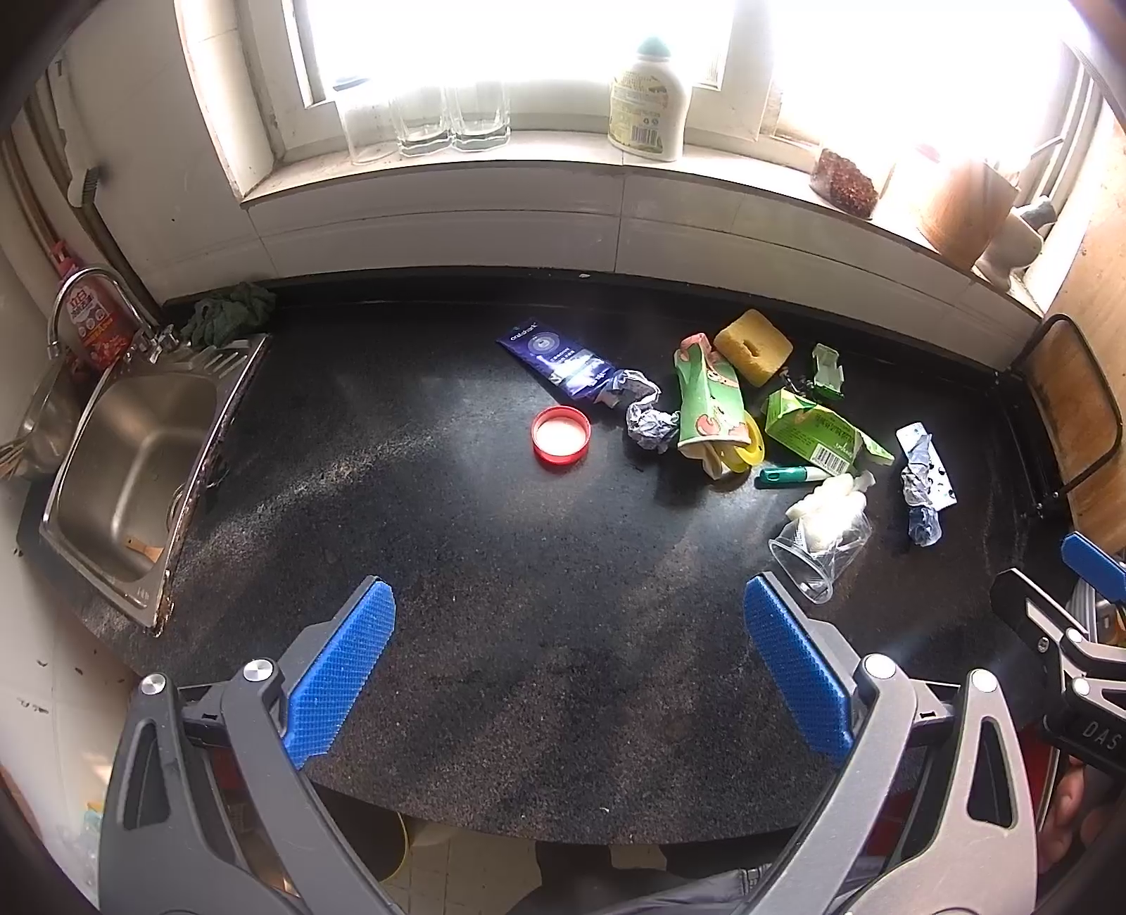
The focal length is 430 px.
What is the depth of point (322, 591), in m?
0.316
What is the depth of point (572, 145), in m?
0.351
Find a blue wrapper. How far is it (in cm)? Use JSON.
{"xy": [557, 360], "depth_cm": 41.5}
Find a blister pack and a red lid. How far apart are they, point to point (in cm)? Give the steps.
Blister pack: pixel (926, 477), depth ≈ 34.8 cm
Red lid: pixel (561, 433), depth ≈ 38.9 cm
Gap in the image plane ≈ 39.9 cm
Depth gap = 38.9 - 34.8 = 4.1 cm
Straight-line distance = √(gap in the image plane² + depth gap²) = √(39.9² + 4.1²) = 40.1 cm
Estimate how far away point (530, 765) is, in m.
0.258
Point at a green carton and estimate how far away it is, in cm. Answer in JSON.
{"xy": [819, 430], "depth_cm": 35.9}
